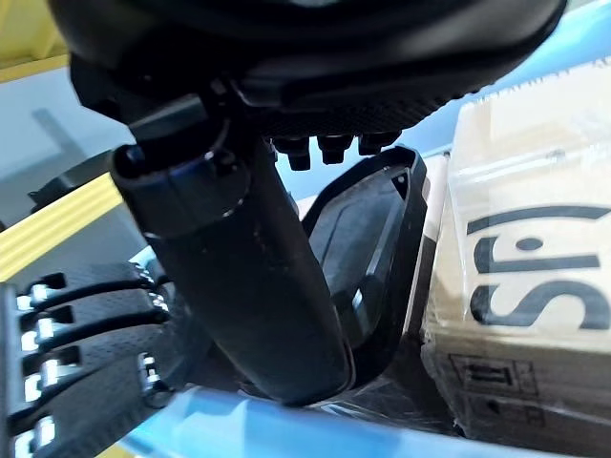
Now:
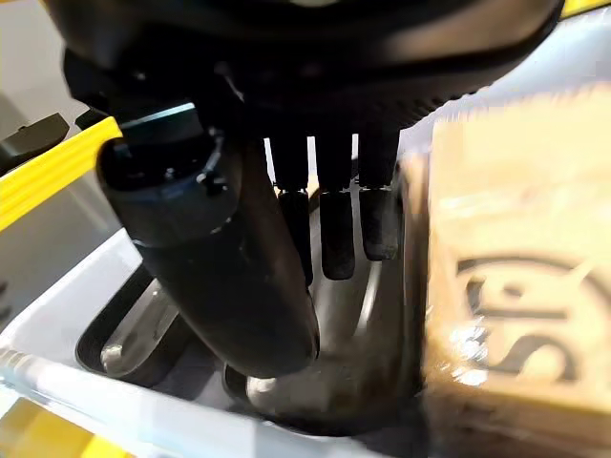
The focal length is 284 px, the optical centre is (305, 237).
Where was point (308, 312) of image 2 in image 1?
on the gripper
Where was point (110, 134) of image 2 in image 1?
hidden
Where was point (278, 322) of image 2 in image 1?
on the gripper
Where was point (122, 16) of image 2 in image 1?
on the gripper
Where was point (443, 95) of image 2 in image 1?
on the gripper
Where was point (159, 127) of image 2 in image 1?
on the gripper
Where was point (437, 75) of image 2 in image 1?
on the gripper
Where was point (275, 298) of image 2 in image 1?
on the gripper
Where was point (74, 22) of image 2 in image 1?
on the gripper
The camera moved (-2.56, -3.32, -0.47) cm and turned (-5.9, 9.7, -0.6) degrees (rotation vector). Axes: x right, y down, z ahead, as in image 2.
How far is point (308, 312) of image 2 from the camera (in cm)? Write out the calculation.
Same point in image 1: it moves with the camera, so can't triangulate
Depth by eye ≈ 8.3 cm
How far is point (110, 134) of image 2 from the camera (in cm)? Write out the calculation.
Same point in image 1: hidden, so can't triangulate
Depth by eye ≈ 45.9 cm
